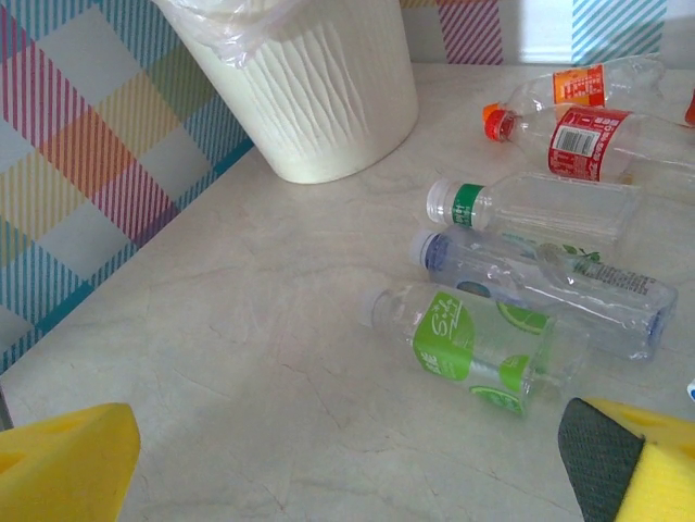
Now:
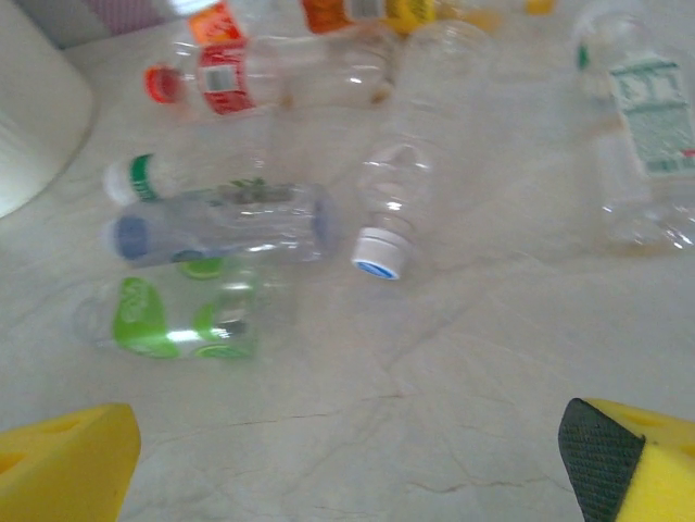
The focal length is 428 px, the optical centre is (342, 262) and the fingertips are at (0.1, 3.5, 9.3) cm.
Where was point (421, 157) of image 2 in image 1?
out of view
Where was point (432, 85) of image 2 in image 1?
out of view
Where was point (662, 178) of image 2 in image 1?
out of view
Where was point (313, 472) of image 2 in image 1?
out of view
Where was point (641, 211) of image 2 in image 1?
out of view
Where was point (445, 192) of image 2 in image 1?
out of view
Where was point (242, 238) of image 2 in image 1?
[567, 306]
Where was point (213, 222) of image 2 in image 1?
[538, 277]
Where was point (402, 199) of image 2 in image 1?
out of view
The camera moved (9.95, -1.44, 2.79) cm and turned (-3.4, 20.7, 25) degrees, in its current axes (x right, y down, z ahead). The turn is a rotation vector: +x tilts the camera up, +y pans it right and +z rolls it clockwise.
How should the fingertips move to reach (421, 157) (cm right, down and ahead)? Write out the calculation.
Match in image 1: out of view, so can't triangulate
Estimated depth ≈ 24.9 cm
Right of the camera = (x − centre x) × depth / focal length = (421 − 342) × 24.9 / 428 = 4.6 cm
Down from the camera = (y − centre y) × depth / focal length = (157 − 262) × 24.9 / 428 = -6.1 cm
Offset = (right, down, depth) − fingertips = (4.6, -6.1, 24.9) − (0.1, 3.5, 9.3) = (4.5, -9.6, 15.6) cm
Between the fingers? no
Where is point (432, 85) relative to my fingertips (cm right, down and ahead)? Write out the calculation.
Match in image 1: out of view, so can't triangulate
Estimated depth ≈ 26.6 cm
Right of the camera = (x − centre x) × depth / focal length = (432 − 342) × 26.6 / 428 = 5.6 cm
Down from the camera = (y − centre y) × depth / focal length = (85 − 262) × 26.6 / 428 = -11.0 cm
Offset = (right, down, depth) − fingertips = (5.6, -11.0, 26.6) − (0.1, 3.5, 9.3) = (5.5, -14.5, 17.3) cm
Between the fingers? no
